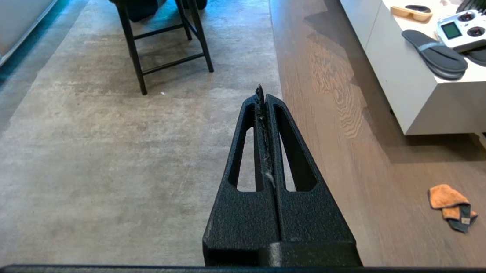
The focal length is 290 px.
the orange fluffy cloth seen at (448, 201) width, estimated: 4.3 in
